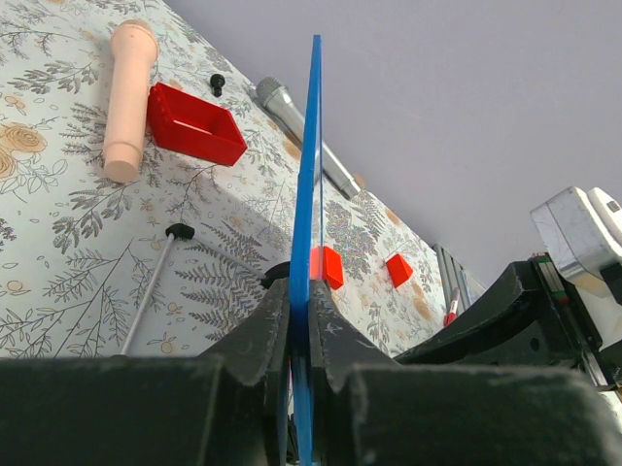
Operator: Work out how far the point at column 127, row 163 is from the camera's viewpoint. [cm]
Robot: 33.0 cm
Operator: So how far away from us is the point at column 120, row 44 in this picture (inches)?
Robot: 16.8 in
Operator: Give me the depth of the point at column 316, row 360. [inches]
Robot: 3.0 in
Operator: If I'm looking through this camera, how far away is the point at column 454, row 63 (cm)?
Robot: 68.6 cm
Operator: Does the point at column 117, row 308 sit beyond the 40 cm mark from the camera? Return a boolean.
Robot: false
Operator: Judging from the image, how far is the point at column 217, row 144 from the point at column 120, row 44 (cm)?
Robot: 14.1 cm
